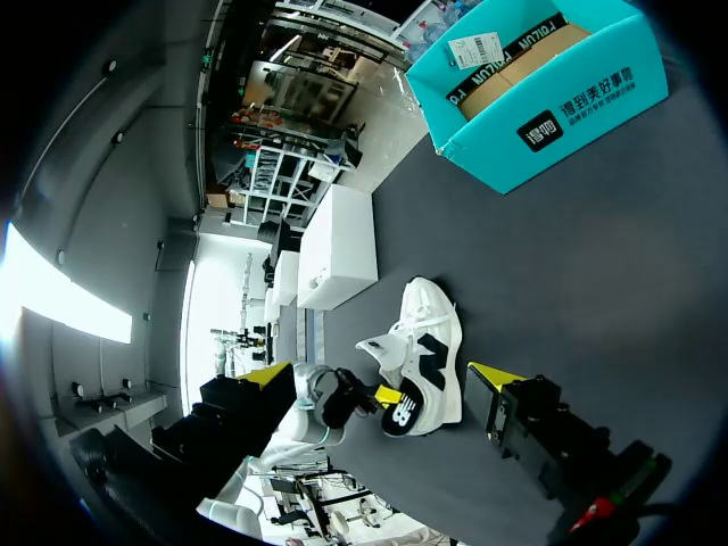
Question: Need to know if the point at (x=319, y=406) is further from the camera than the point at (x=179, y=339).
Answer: No

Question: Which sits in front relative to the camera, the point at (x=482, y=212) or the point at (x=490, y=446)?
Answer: The point at (x=490, y=446)

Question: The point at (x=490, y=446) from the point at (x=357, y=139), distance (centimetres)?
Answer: 384.6 cm

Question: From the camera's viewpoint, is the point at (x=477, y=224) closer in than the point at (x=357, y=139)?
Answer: Yes

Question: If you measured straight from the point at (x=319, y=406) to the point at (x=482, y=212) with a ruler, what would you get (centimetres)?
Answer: 45.8 cm

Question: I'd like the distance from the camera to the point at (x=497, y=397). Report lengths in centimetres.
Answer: 7.4 cm

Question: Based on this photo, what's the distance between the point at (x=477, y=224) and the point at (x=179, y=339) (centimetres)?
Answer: 504.0 cm

